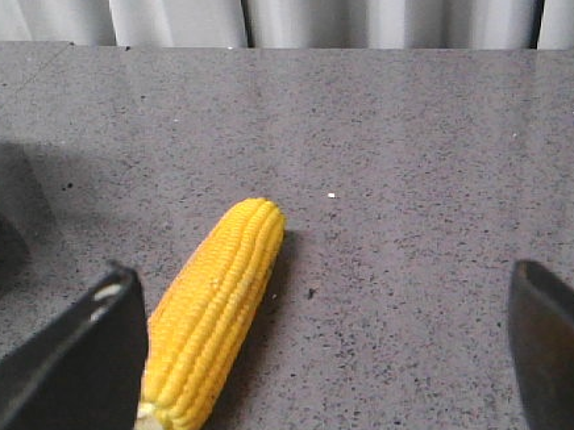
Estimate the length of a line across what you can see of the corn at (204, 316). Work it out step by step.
Physical size ≈ 4.8 cm
Endpoints: (162, 297), (246, 336)
Apparent size = √((246 - 162)² + (336 - 297)²) = 93 px
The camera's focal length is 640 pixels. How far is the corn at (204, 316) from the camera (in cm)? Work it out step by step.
Depth = focal length · physical size / apparent size = 640 · 4.8 / 93 = 33.0 cm
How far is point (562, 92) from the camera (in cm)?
58.4
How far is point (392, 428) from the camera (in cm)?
31.9
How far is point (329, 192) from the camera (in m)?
0.479
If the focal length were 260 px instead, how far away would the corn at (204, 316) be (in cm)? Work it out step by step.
Depth = focal length · physical size / apparent size = 260 · 4.8 / 93 = 13.4 cm
